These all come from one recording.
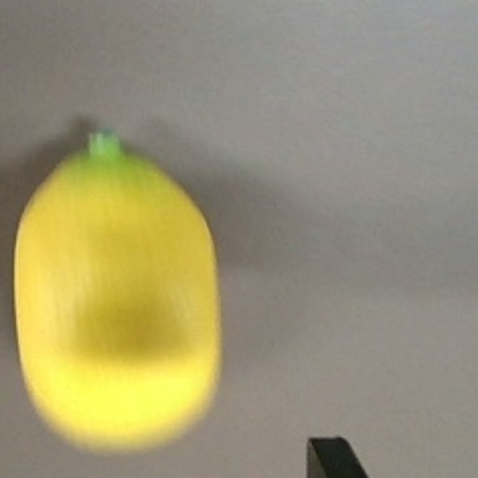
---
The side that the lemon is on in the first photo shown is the left.
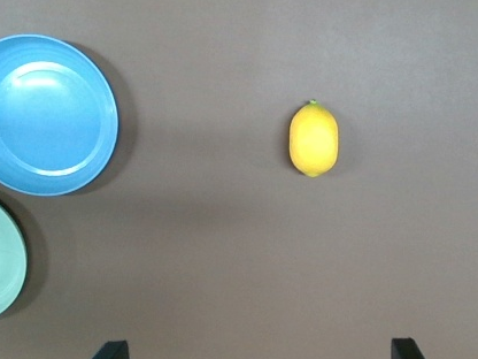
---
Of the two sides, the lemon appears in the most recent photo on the right.
